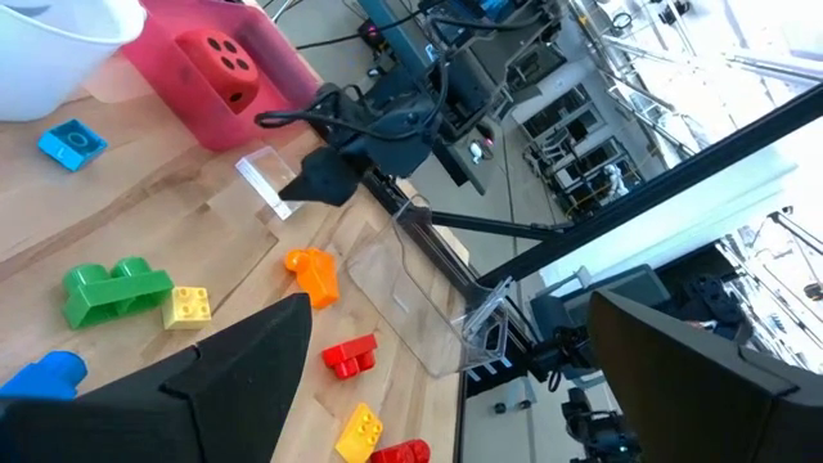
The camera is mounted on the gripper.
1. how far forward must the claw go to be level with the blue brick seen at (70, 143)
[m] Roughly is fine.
That'd be 0.25 m.
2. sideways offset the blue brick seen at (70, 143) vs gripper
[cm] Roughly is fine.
Roughly 30 cm left for the blue brick seen at (70, 143).
